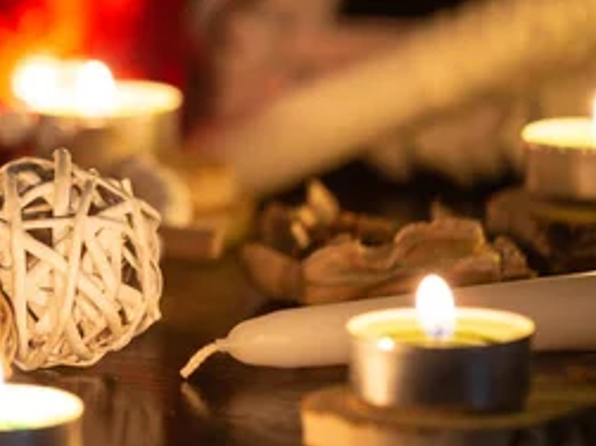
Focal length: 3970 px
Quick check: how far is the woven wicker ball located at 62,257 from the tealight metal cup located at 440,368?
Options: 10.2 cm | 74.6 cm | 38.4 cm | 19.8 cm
10.2 cm
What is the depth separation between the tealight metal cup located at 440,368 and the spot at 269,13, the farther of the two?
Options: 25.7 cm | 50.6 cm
50.6 cm
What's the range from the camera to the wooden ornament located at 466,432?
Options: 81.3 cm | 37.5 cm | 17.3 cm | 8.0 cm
81.3 cm
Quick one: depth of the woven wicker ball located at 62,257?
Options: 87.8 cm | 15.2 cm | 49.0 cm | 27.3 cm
87.8 cm
